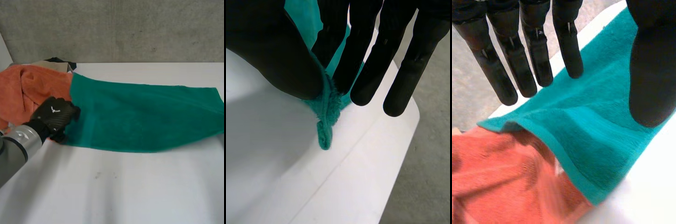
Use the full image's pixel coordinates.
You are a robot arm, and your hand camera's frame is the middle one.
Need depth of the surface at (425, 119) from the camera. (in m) 0.690 meters
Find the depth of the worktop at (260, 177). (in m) 0.200 meters
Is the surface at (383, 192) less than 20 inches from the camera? yes
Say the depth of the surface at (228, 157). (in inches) 7.3 inches
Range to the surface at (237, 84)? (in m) 0.215 meters
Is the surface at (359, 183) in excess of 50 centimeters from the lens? no
